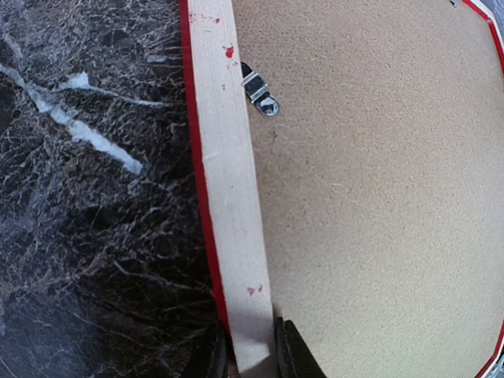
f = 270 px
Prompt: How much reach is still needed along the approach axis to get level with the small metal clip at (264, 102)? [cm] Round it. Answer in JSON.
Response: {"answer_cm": 4}

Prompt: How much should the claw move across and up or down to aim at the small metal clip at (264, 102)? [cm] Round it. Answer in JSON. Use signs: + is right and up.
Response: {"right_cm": 0, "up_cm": 8}

